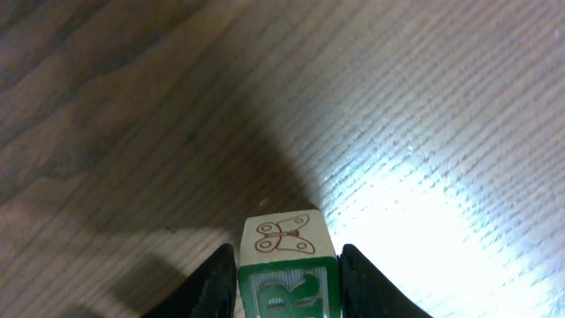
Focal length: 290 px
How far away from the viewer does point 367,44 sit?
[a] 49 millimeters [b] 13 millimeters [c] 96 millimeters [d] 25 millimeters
c
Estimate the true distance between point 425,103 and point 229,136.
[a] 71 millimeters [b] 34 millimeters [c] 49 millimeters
a
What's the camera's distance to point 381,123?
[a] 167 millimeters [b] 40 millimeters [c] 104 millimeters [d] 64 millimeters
c
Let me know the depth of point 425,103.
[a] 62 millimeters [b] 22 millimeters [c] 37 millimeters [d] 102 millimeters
d
